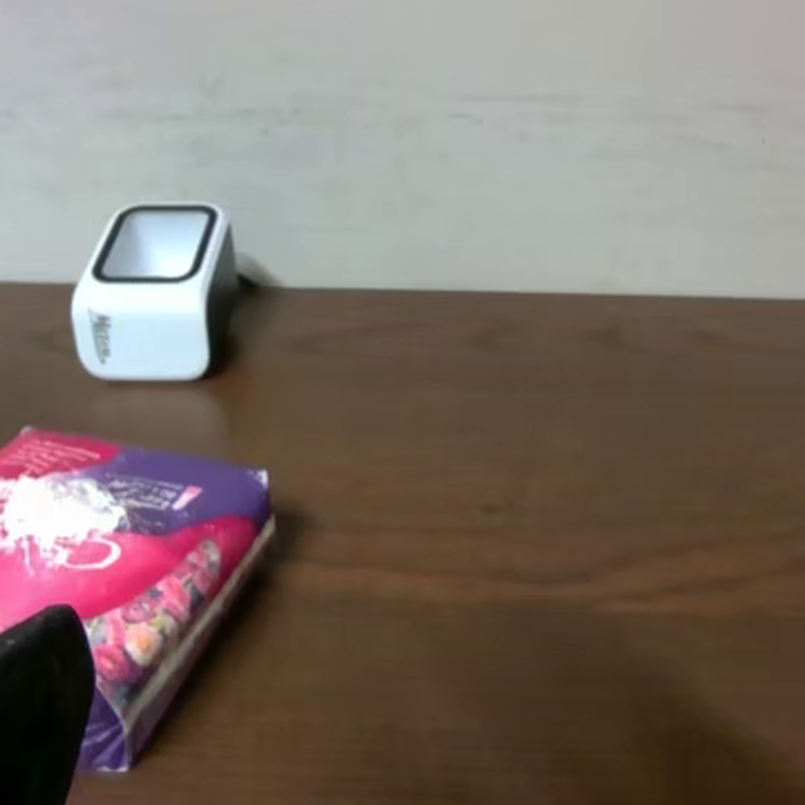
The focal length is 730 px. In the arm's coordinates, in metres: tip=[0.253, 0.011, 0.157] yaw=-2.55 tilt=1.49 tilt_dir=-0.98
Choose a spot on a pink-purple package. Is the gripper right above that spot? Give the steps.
Pink-purple package: pixel (45, 569)
Spot straight below the gripper: below the picture
Error right in the picture ≈ -0.140 m
Error up in the picture ≈ 0.125 m
Picture right, in the arm's axes = (cos(yaw), sin(yaw)) = (cos(-2.55), sin(-2.55)) = (-0.830, -0.558)
Picture up, in the arm's axes = (-sin(yaw), cos(yaw)) = (0.558, -0.830)
Move = error right · picture right + error up · picture up = -0.140 · (-0.830, -0.558) + 0.125 · (0.558, -0.830) = (0.186, -0.026) m
Target = tip + move = (0.253, 0.011) + (0.186, -0.026) = (0.439, -0.015) m
Distance to move = √(0.186² + (-0.026)²) = 0.188 m
Lined up (within 0.02 m)? 0.188 ≥ 0.02, so no
